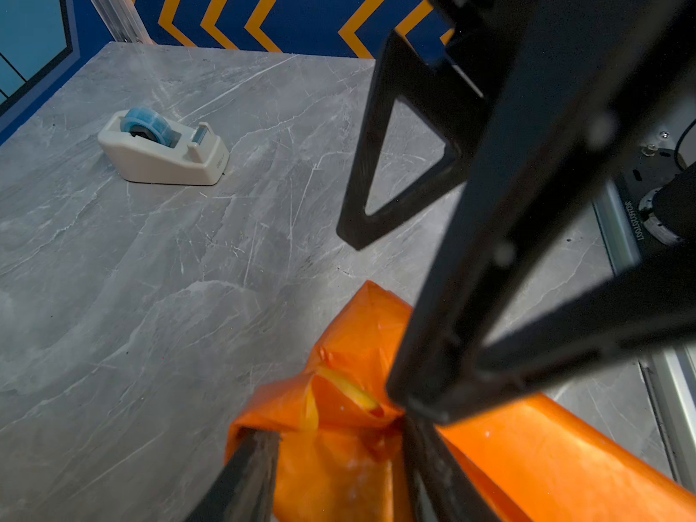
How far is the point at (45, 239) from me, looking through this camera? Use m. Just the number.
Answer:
0.294
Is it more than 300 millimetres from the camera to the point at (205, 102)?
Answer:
yes
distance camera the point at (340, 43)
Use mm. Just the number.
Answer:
486
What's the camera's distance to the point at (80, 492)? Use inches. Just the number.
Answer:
7.7
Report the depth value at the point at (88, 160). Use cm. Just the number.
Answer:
34.7
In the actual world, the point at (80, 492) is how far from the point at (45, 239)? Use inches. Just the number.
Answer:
9.1
